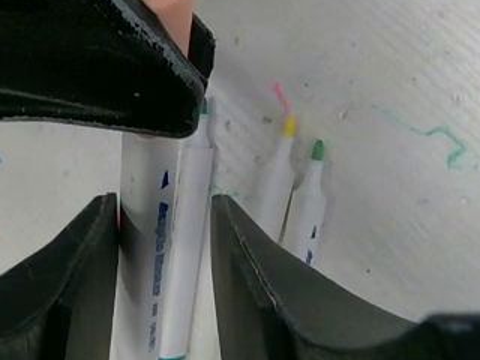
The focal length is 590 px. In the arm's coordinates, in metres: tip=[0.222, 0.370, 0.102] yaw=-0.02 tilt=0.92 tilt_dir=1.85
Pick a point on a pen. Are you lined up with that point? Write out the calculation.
Pen: pixel (149, 251)
Going straight down, the gripper lands at: (162, 180)
Gap right in the picture ≈ -0.001 m
Gap up in the picture ≈ -0.016 m
Picture right, in the arm's axes = (cos(yaw), sin(yaw)) = (cos(-0.02), sin(-0.02)) = (1.000, -0.020)
Picture up, in the arm's axes = (-sin(yaw), cos(yaw)) = (0.020, 1.000)
Move = gap right · picture right + gap up · picture up = -0.001 · (1.000, -0.020) + (-0.016) · (0.020, 1.000) = (-0.001, -0.016) m
New position = tip + move = (0.222, 0.370) + (-0.001, -0.016) = (0.221, 0.354) m
Distance to move = √((-0.001)² + (-0.016)²) = 0.016 m
Lined up (within 0.02 m)? 0.016 < 0.02, so yes
